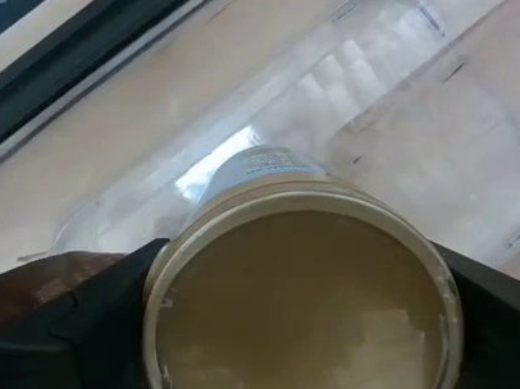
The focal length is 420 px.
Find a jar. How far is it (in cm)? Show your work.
Location: (300, 309)
Endpoints: (147, 278), (452, 278)
Size in the image = 452 - 147 = 305 px
Real size ≈ 5.6 cm
Depth = focal length · real size / size in the image = 420 · 5.6 / 305 = 7.7 cm
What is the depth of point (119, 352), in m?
0.07
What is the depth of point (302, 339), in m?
0.08
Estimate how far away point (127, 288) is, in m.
0.07
